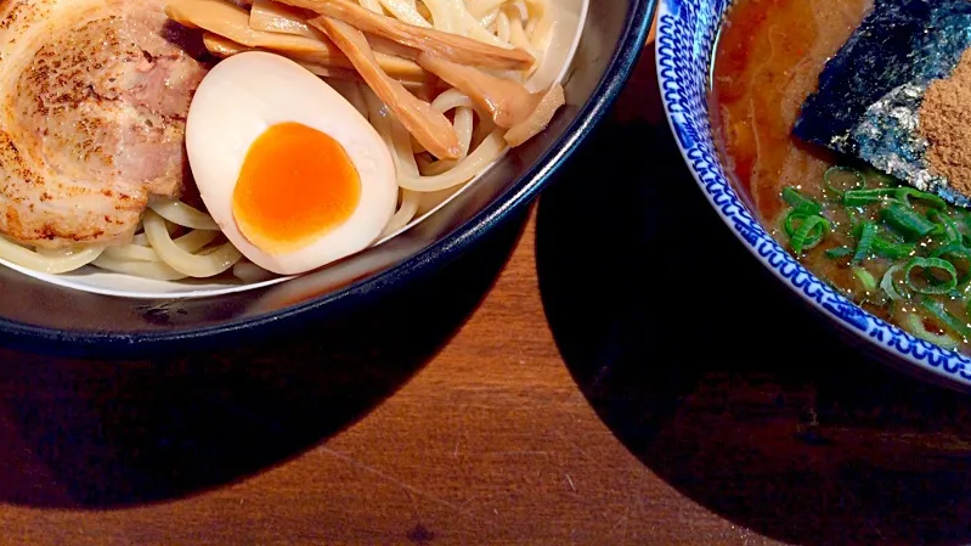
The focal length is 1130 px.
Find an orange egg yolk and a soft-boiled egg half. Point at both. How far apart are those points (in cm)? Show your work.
Orange egg yolk: pixel (293, 187), depth ~ 25.9 cm
Soft-boiled egg half: pixel (287, 163), depth ~ 26.1 cm
Offset across the image ~ 0.6 cm
Depth offset = 26.1 - 25.9 = 0.2 cm
Straight-line distance = sqrt(offset across the image**2 + depth offset**2) = sqrt(0.6**2 + 0.2**2) = 0.6 cm
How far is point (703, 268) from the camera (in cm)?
28.1
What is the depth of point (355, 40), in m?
0.267
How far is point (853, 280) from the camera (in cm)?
23.8
